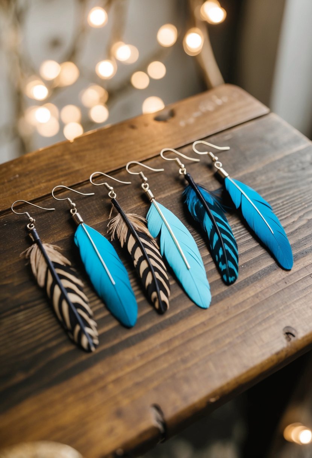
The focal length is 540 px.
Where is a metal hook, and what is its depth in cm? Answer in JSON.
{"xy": [30, 204], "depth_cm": 27.0}
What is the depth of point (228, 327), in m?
0.233
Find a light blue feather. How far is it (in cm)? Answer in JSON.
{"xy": [174, 255], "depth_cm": 25.3}
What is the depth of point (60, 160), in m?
0.291
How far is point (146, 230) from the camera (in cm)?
26.2
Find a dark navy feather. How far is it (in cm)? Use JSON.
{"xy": [214, 229], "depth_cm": 26.0}
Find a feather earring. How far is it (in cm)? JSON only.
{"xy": [60, 286], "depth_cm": 23.8}
